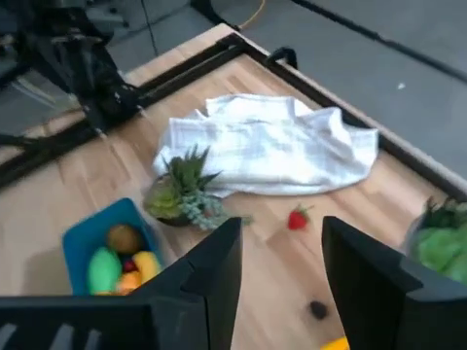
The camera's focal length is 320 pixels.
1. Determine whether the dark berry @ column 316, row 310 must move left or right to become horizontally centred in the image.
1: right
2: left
2
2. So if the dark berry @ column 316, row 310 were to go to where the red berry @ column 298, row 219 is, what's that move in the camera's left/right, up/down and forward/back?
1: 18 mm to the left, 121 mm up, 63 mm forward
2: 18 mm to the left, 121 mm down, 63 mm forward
1
